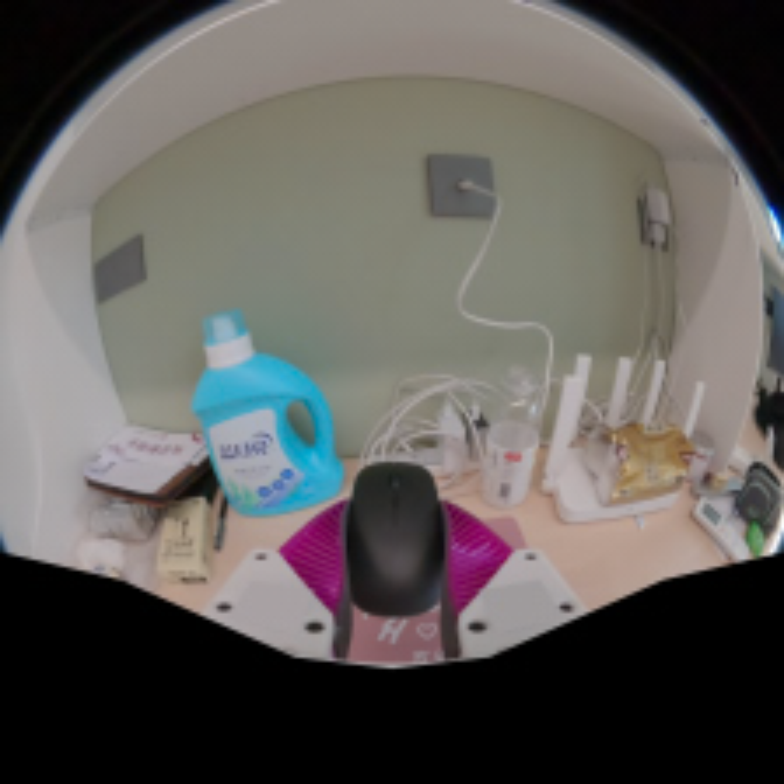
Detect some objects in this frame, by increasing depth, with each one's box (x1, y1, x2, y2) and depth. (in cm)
pink card: [350, 518, 525, 665]; 22.3 cm
beige small box: [158, 497, 214, 584]; 28.9 cm
blue detergent bottle: [192, 312, 343, 518]; 31.2 cm
gray wall socket: [427, 154, 494, 217]; 31.4 cm
brown notebook: [88, 458, 210, 508]; 32.3 cm
clear plastic cup: [483, 420, 539, 508]; 32.6 cm
white wifi router: [542, 357, 704, 522]; 36.8 cm
white cable: [360, 374, 500, 466]; 39.0 cm

